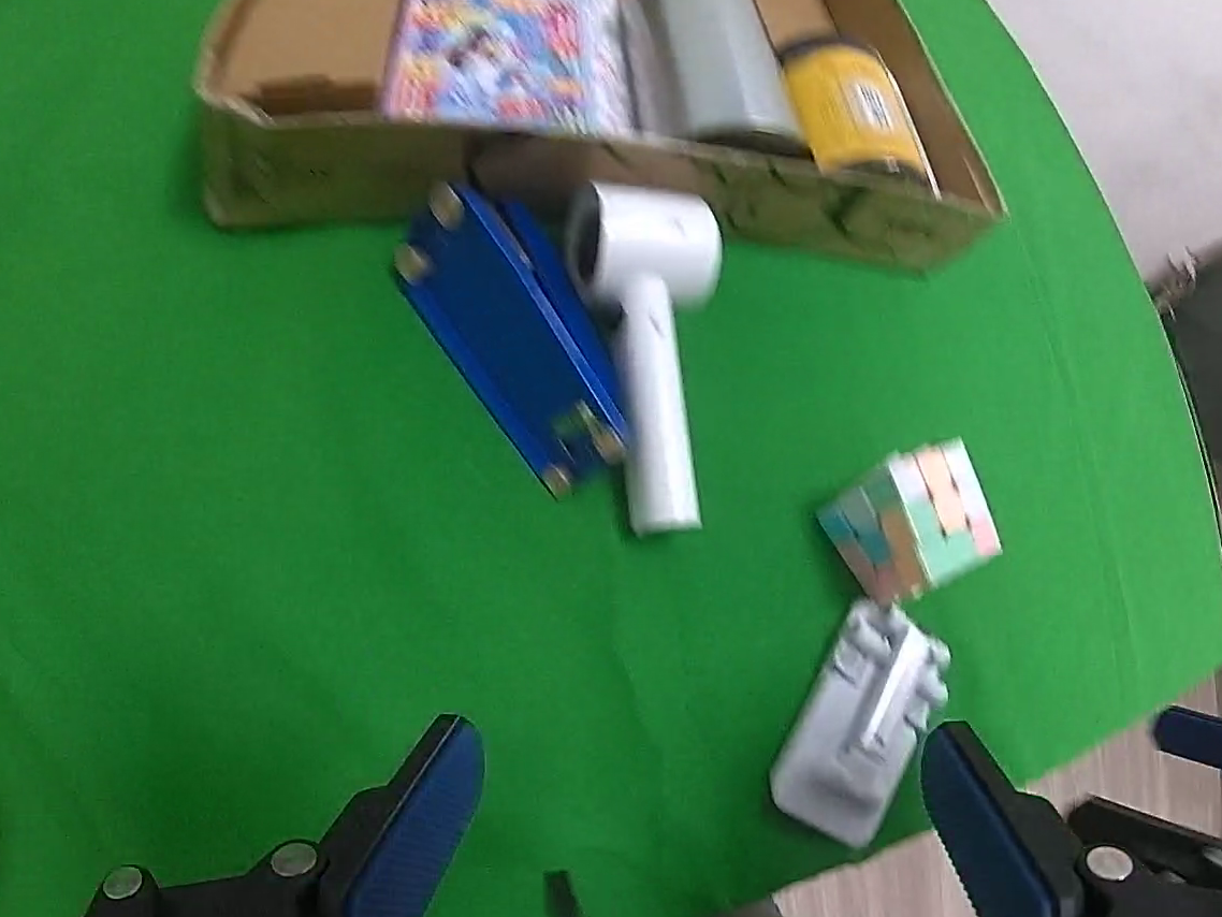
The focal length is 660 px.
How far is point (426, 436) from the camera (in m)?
0.25
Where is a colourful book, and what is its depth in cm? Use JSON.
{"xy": [505, 42], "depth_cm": 25.9}
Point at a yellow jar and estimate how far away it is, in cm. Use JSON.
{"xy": [854, 101], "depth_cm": 28.4}
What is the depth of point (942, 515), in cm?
28.5
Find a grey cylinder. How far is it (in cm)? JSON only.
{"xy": [714, 53], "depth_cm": 25.9}
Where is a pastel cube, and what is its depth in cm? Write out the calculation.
Pixel: (913, 536)
Edges: (880, 462), (939, 588)
Apparent span = √((939 − 880)² + (588 − 462)²) = 139 px
Real span ≈ 6.1 cm
Depth = focal length × real span ÷ apparent span = 660 × 6.1 ÷ 139 = 29.0 cm
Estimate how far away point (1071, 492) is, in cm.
42.3
